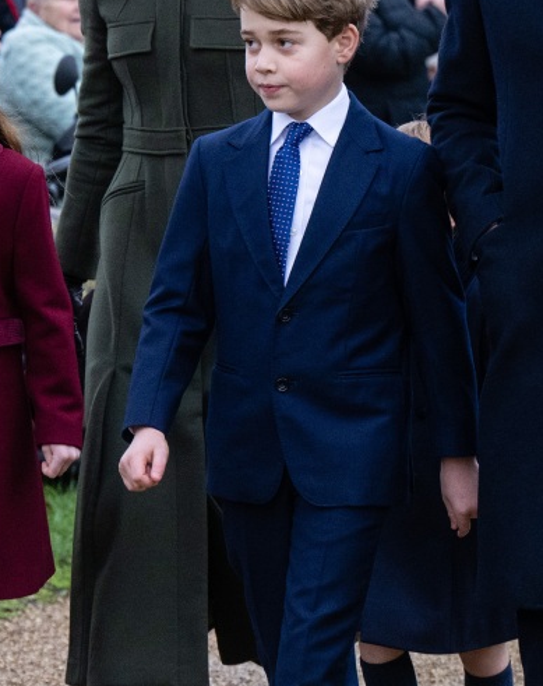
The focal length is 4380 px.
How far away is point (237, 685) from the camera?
11.9m

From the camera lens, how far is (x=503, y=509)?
7469mm

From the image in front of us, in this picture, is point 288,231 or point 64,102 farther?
point 64,102

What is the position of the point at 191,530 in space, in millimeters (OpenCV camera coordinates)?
(-169, 398, 9317)

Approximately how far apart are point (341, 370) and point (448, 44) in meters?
0.62

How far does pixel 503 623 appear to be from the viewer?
29.0ft

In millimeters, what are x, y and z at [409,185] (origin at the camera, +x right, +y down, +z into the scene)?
(251, -286, 7946)

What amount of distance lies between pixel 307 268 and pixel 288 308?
8 cm

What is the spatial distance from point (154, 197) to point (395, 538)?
0.90m

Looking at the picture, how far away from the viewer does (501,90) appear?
24.6 feet

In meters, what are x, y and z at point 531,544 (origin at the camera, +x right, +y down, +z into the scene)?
(0.44, 0.34, 7.37)

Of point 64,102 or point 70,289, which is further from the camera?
point 64,102

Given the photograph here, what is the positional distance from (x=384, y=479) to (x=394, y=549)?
4.53 ft

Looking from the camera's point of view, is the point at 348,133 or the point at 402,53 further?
the point at 402,53

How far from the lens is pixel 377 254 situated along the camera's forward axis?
792 centimetres

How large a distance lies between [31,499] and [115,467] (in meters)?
0.21

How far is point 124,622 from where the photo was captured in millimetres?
9226

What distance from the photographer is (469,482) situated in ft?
25.7

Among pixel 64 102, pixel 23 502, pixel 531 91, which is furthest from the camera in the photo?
pixel 64 102

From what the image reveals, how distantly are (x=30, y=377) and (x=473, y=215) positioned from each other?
2054 mm

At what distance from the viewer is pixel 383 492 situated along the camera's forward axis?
7.86m

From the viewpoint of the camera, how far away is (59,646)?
12779 millimetres

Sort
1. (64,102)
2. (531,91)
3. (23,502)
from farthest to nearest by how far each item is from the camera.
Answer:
(64,102)
(23,502)
(531,91)
